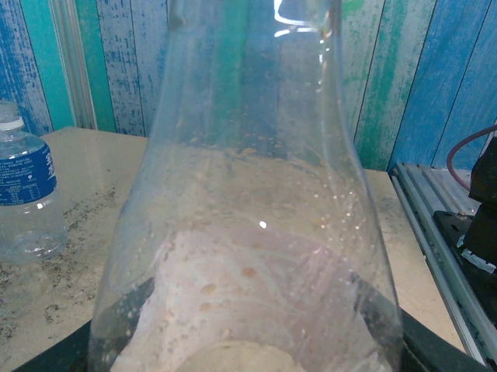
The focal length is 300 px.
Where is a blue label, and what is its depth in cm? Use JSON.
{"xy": [28, 180], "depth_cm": 27.5}
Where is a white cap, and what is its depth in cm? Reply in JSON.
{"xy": [9, 125], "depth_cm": 26.5}
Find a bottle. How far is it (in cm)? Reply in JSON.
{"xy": [33, 229], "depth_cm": 29.8}
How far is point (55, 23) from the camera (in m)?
0.64
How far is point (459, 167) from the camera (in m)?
0.61
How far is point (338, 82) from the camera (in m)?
0.58
